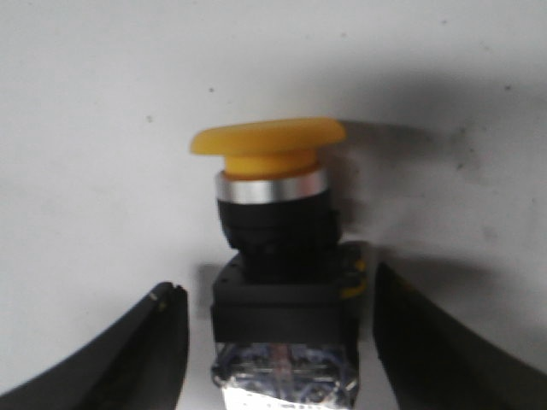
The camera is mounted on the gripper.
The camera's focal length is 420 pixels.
fingertip move to the glossy yellow-capped button near column 278, row 257 (L/R, U/D, F/B): left by 0.1 cm, up by 2.3 cm, back by 1.1 cm
